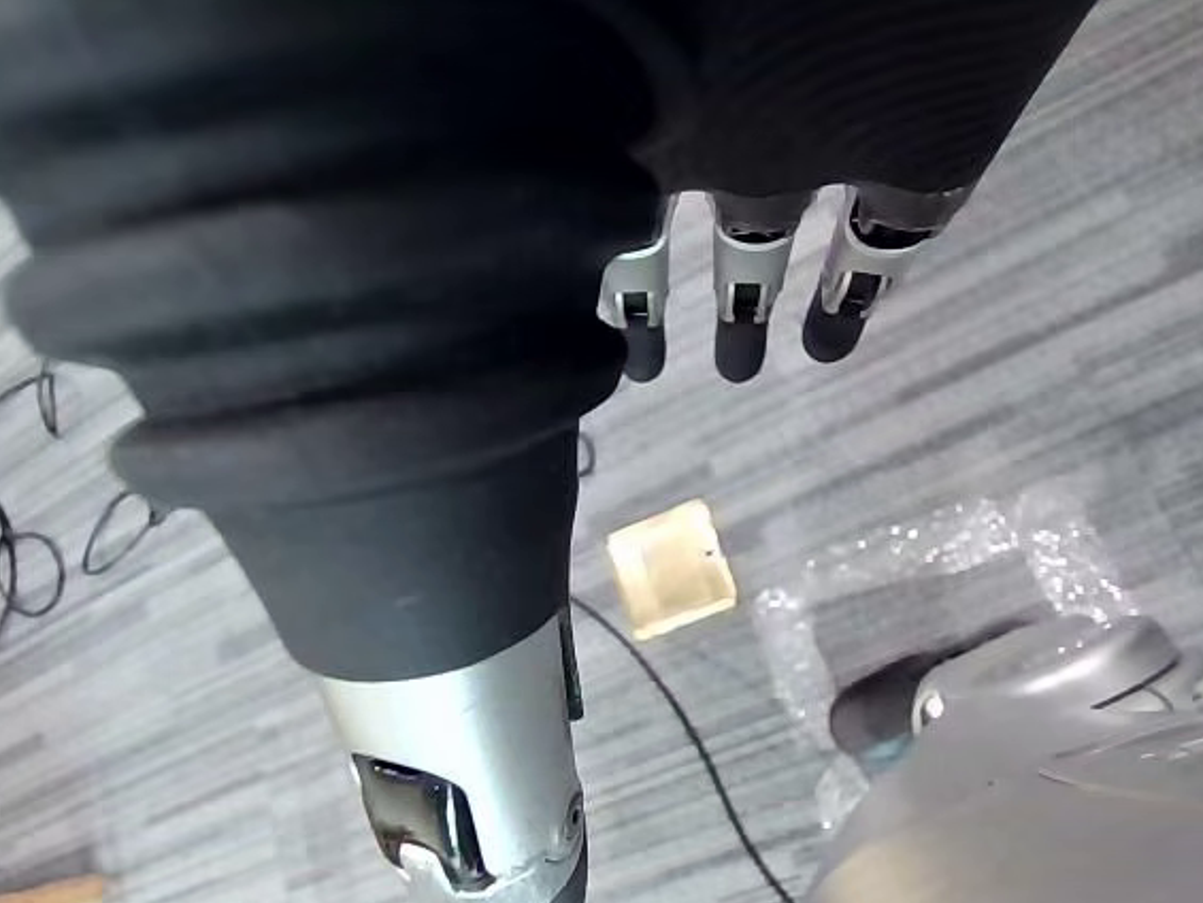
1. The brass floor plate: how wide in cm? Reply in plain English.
Side to side, the width of the brass floor plate is about 10.9 cm.
